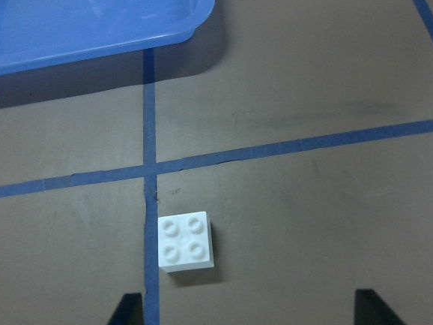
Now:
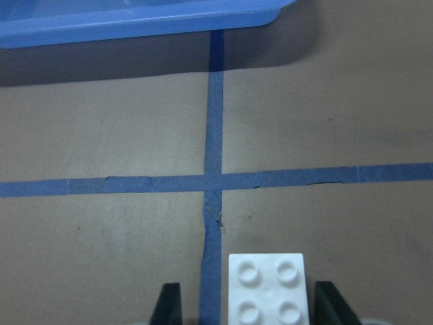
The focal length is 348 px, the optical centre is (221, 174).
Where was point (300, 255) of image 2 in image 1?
[204, 212]
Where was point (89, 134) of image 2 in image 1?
[55, 143]
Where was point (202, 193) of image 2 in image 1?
[142, 178]
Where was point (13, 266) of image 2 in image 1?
[11, 246]
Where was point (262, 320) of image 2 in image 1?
[179, 256]
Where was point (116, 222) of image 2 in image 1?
[82, 206]
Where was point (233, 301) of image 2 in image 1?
[160, 247]
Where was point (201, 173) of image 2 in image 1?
[141, 163]
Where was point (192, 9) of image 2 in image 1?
[122, 39]
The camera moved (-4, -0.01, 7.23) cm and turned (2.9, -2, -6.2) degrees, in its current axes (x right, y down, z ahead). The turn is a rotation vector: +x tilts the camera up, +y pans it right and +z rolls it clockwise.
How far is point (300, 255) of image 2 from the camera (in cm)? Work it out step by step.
Match in image 1: (204, 212)
Lens distortion: small
Corrected for the turn = (204, 212) rotated by (-2.9, 2, 6.2) degrees = (211, 228)
Parallax in x = 211 − 300 = -89 px
Pixels from centre = 211 − 221 = -10 px
Depth = (focal length × move right − pixels from centre × move ahead) / parallax = (348 × (-4) − (-10) × 7.23) / (-89) = (-1392 − (-72.3)) / (-89) = -1319.7 / (-89) = 14.8 cm
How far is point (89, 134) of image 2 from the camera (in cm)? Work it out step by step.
Match in image 1: (55, 143)
Lens distortion: small
Corrected for the turn = (55, 143) rotated by (-2.9, 2, 6.2) degrees = (74, 144)
Parallax in x = 74 − 89 = -15 px
Pixels from centre = 74 − 221 = -147 px
Depth = (focal length × move right − pixels from centre × move ahead) / parallax = (348 × (-4) − (-147) × 7.23) / (-15) = (-1392 − (-1062.81)) / (-15) = -329.19 / (-15) = 21.9 cm
